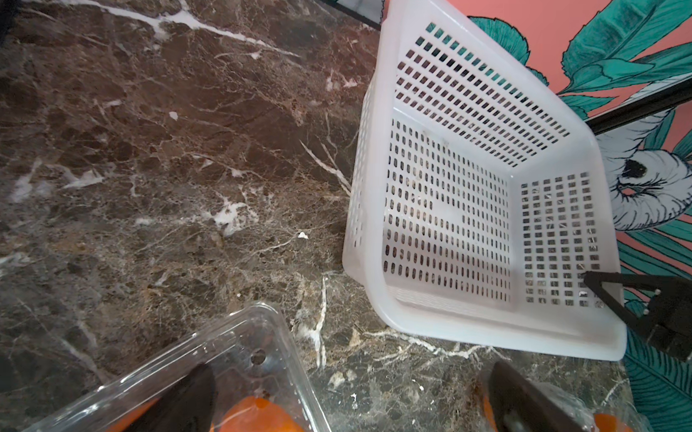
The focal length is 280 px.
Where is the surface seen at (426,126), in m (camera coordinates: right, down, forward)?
(0.104, -0.109, 0.364)

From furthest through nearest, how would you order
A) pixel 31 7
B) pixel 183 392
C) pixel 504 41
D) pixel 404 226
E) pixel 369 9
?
pixel 504 41 > pixel 369 9 > pixel 404 226 > pixel 31 7 > pixel 183 392

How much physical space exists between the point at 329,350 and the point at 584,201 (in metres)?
0.363

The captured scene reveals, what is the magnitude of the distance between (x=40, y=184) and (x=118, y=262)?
0.062 meters

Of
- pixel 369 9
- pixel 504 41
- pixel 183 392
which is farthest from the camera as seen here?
pixel 504 41

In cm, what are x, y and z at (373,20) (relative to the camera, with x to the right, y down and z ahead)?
(3.8, -25.2, 38.8)

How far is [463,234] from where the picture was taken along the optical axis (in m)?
0.363

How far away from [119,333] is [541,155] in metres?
0.502

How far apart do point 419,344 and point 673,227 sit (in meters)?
0.607

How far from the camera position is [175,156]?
216mm

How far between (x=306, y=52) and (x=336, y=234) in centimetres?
18.2

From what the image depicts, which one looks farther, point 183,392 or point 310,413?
point 310,413

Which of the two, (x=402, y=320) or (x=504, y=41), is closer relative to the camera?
(x=402, y=320)

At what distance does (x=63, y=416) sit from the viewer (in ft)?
0.527

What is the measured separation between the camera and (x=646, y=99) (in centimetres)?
56.3

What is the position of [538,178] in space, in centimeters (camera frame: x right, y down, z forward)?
(28.3, -5.1, 40.7)

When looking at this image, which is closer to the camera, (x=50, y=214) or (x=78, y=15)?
(x=50, y=214)

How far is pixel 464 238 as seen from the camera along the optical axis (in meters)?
0.360

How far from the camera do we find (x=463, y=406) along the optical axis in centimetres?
30.4

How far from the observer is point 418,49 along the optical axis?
0.274 m

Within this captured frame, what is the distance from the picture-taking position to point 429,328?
172 millimetres

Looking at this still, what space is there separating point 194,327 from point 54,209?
4.33 inches

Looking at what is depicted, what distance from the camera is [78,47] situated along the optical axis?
0.199 metres
